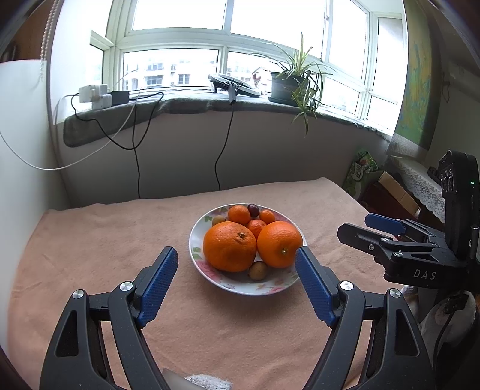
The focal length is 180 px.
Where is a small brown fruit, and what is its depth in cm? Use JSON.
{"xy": [258, 270], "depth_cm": 22.8}
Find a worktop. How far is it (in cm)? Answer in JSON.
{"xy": [89, 239], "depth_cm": 25.0}
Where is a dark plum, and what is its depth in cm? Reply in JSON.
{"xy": [254, 209], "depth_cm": 31.3}
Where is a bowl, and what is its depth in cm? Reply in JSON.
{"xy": [240, 288], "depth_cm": 20.6}
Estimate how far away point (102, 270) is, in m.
0.213
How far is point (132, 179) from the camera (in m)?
0.454
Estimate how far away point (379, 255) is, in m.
0.103
